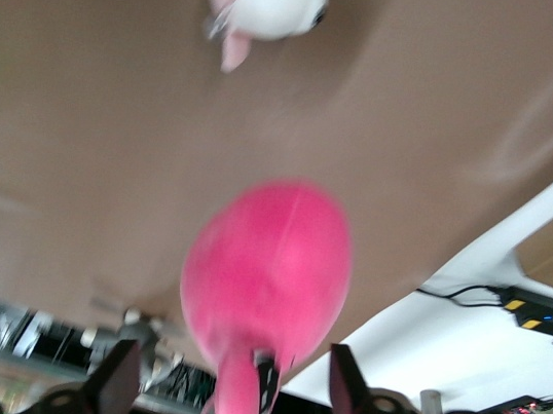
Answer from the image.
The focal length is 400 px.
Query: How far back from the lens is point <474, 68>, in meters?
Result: Roughly 0.531 m
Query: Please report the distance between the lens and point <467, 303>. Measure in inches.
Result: Roughly 35.3 in
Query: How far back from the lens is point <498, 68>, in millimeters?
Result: Roughly 528 mm
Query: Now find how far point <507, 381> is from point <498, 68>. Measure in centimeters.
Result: Roughly 98.1 cm
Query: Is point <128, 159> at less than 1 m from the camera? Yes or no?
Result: Yes
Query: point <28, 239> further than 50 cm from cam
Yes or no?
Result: Yes
